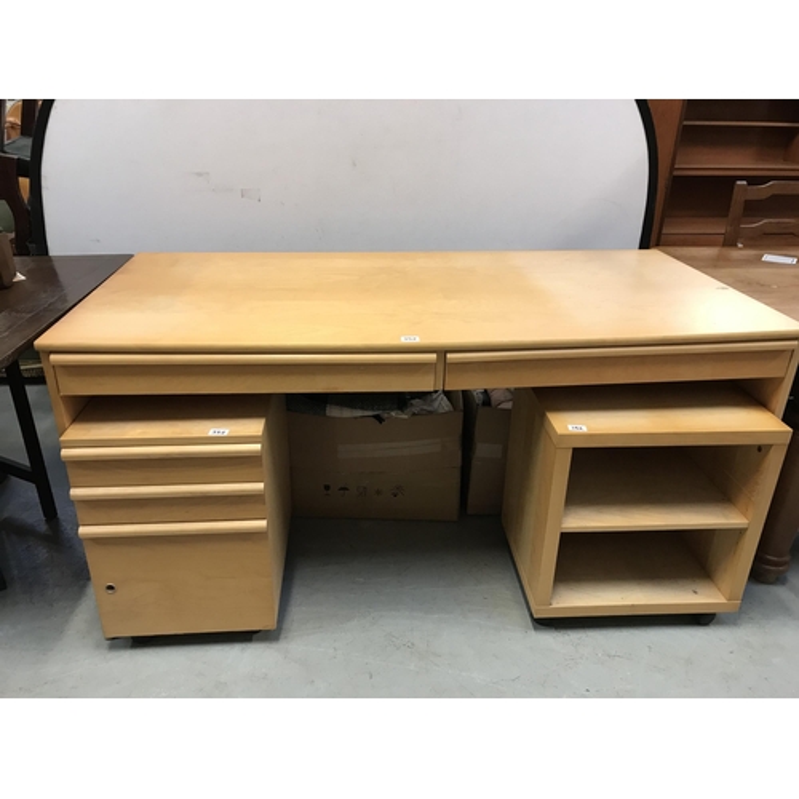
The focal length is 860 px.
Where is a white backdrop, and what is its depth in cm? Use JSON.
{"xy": [344, 173], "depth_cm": 248.0}
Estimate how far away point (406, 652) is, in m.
1.991
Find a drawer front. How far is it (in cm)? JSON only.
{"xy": [242, 373], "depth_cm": 179.2}
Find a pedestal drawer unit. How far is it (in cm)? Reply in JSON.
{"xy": [179, 510], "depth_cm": 185.1}
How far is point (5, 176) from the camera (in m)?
2.540
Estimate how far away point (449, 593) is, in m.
2.170
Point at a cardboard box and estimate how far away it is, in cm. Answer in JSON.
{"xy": [377, 465], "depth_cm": 235.1}
